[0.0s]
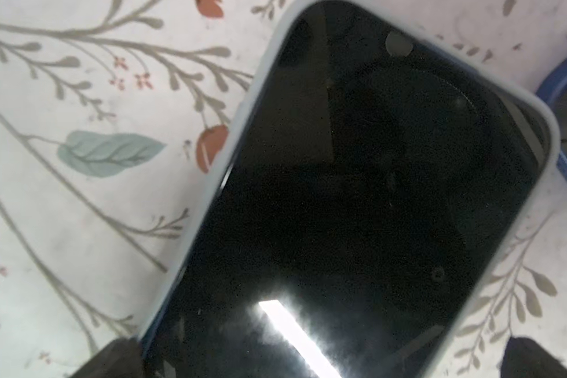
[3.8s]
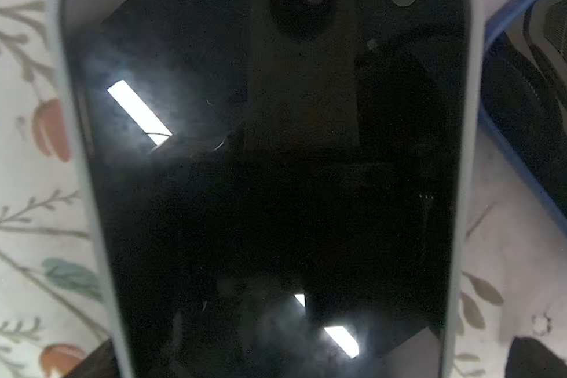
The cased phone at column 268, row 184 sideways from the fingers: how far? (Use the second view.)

left 1.0 centimeters

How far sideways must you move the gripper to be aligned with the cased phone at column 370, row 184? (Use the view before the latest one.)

right 1.2 centimeters

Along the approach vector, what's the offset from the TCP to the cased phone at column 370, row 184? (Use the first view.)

1.6 centimeters

